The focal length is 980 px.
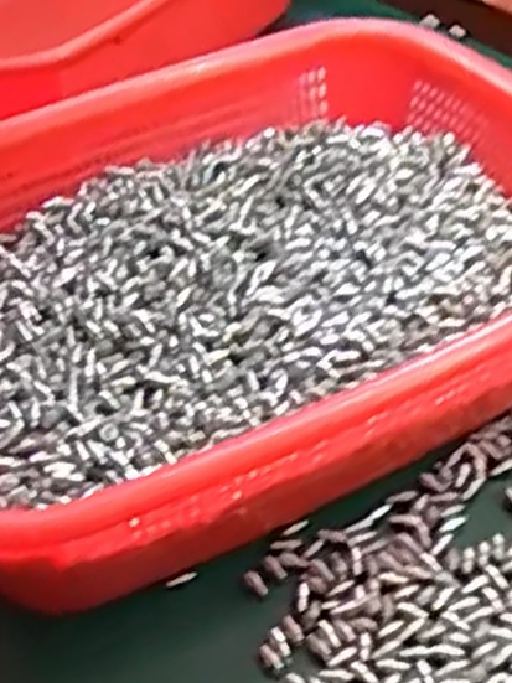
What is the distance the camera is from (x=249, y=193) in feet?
1.39

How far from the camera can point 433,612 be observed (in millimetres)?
309

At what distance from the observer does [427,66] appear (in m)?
0.45

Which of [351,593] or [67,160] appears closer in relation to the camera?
[351,593]

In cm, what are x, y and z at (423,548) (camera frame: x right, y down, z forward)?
(5.7, 7.0, 32.7)

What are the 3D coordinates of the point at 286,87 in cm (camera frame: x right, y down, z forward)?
(1.4, -11.4, 46.1)

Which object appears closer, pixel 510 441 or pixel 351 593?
pixel 351 593

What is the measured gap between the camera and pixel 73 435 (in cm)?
32.0

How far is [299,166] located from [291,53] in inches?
2.16

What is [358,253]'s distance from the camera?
1.258 ft

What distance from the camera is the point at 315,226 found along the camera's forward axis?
0.41 metres

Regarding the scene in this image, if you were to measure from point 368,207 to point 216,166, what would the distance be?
0.234 feet

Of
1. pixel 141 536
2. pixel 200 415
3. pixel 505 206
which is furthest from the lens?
pixel 505 206

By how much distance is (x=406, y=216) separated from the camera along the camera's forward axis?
0.40 m

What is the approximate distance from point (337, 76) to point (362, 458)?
0.21 meters

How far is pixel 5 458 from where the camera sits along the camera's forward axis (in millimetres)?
312

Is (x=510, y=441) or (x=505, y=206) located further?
(x=505, y=206)

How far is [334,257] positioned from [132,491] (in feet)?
0.53

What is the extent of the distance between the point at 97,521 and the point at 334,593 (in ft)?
0.32

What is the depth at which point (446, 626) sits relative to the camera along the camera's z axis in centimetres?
30.5

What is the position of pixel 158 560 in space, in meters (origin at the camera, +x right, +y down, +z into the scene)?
(-0.031, 0.070, 0.306)

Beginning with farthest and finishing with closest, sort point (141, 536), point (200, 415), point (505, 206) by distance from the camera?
point (505, 206) > point (200, 415) > point (141, 536)

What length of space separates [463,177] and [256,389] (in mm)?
142
